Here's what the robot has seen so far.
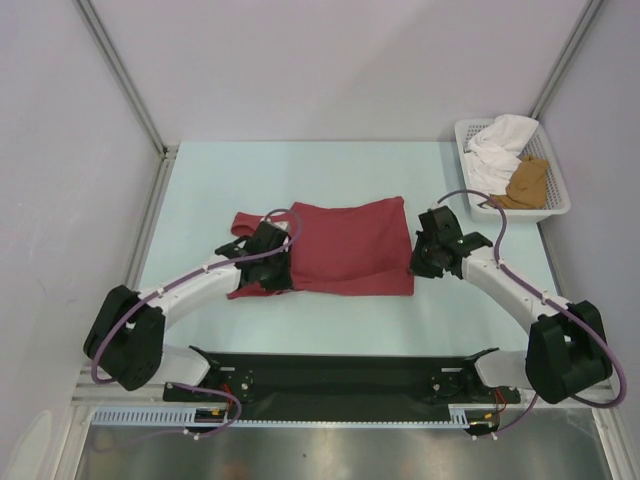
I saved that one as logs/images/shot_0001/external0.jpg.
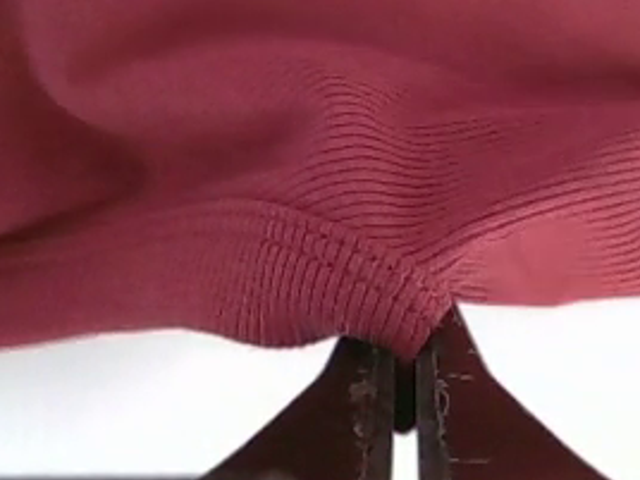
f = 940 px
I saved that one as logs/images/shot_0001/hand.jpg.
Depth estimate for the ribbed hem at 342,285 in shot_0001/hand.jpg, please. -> That's 13cm.
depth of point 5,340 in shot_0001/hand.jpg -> 17cm or so.
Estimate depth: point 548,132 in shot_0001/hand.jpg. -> 16cm or so.
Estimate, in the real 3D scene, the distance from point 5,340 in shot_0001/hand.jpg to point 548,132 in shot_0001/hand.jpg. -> ~10cm
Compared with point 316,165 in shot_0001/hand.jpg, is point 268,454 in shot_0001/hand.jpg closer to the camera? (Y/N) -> Y
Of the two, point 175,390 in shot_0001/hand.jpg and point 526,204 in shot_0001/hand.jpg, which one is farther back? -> point 175,390 in shot_0001/hand.jpg
